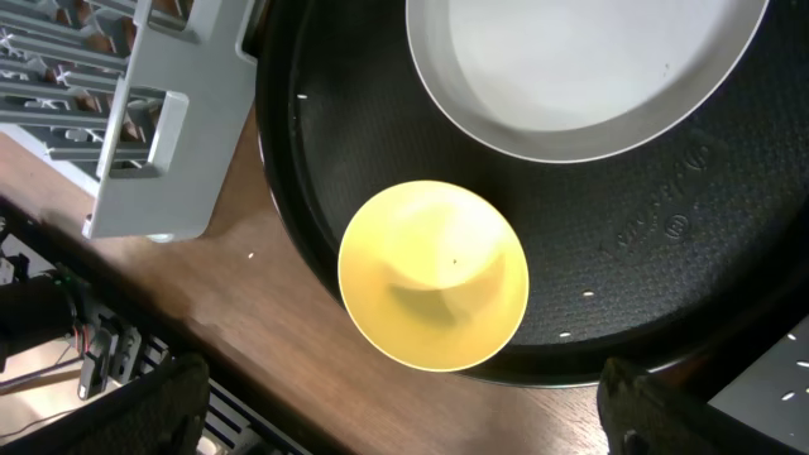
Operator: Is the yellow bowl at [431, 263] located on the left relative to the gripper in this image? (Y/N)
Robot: N.
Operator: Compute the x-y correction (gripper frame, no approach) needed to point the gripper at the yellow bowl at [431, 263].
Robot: You'd move 2 cm right and 8 cm down.
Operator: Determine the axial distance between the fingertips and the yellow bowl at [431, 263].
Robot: 19 cm ahead.
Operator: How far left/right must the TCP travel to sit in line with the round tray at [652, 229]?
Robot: Estimate: 15 cm right.
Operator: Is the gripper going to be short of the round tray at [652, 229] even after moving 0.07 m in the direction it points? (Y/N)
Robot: Y.
